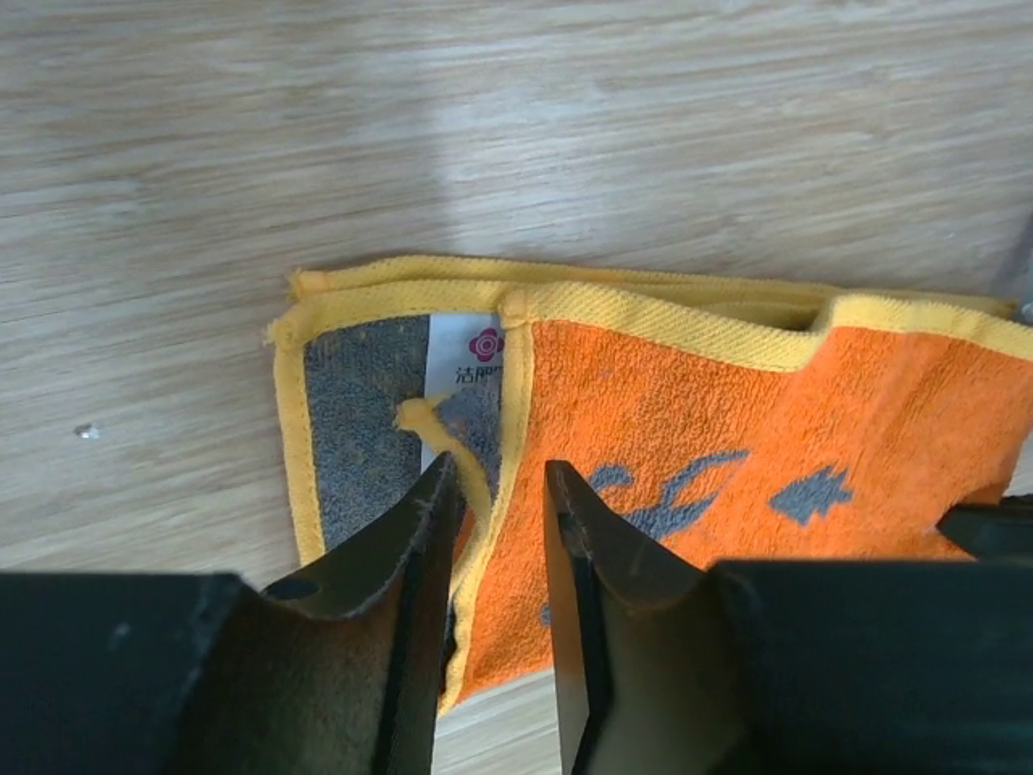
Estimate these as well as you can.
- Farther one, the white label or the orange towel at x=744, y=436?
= orange towel
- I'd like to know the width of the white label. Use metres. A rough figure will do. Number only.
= 0.02
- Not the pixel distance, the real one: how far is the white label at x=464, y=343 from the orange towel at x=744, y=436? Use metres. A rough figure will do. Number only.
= 0.09
